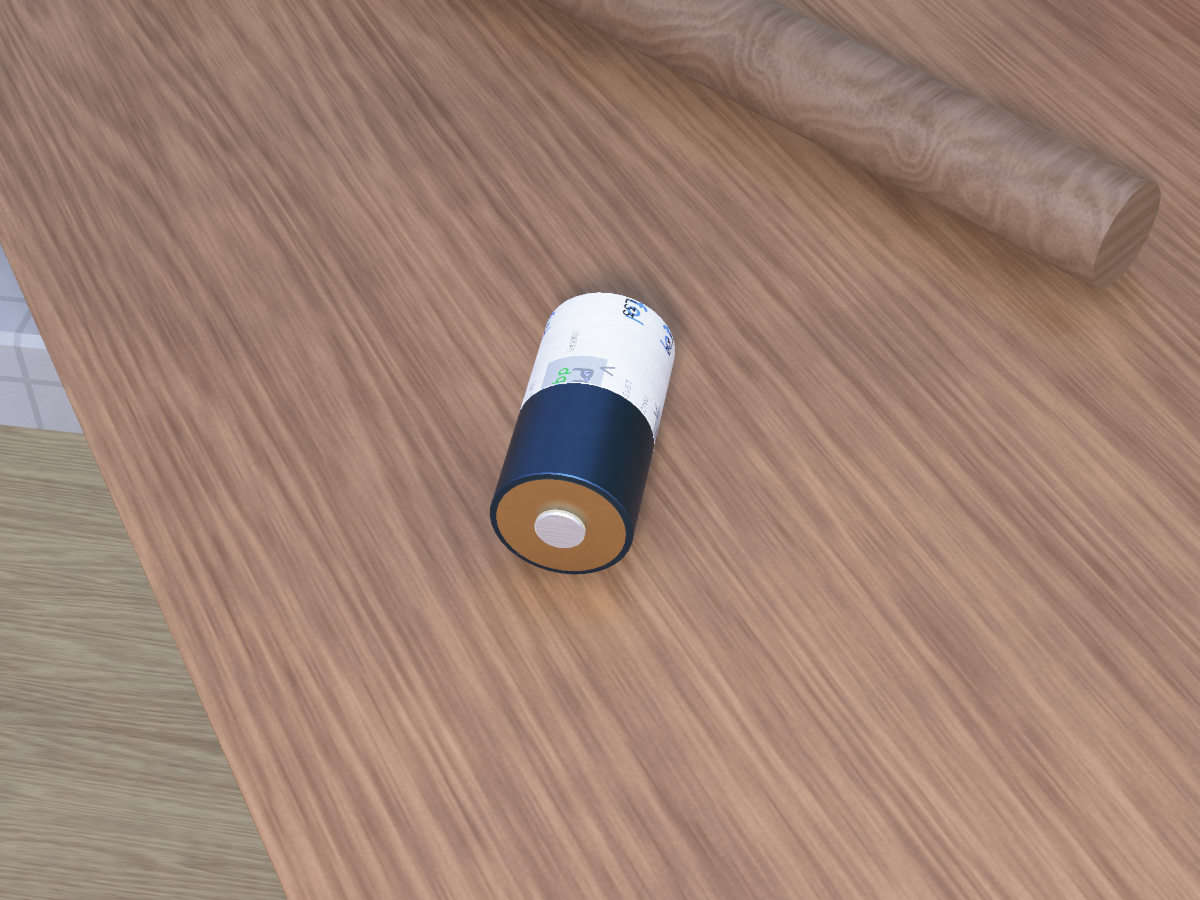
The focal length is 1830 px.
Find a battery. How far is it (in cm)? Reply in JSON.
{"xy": [585, 435], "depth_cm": 32.3}
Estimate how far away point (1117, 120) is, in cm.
43.8
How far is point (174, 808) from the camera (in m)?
1.166
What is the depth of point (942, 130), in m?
0.395
